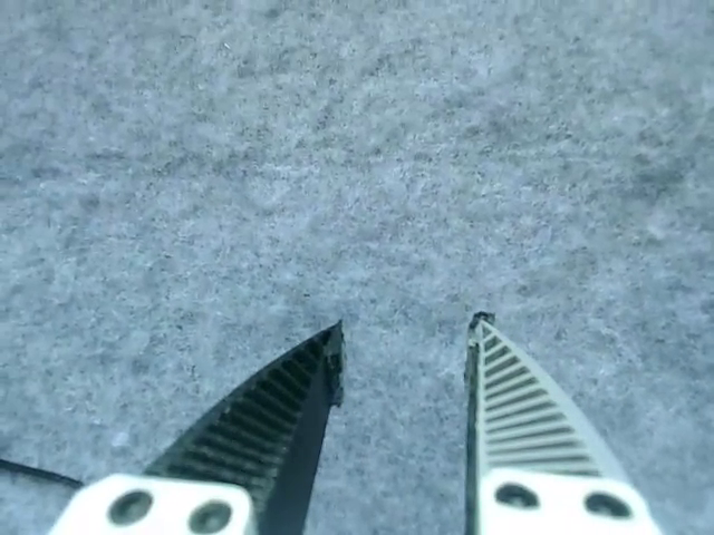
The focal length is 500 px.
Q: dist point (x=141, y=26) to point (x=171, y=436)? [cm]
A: 13.8 centimeters
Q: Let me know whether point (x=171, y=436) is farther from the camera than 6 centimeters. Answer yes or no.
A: Yes
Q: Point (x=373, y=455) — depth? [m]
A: 0.142 meters
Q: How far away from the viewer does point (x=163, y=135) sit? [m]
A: 0.167 meters
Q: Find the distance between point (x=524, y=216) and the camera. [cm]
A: 14.8 centimeters
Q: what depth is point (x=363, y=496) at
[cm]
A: 14.0 centimeters
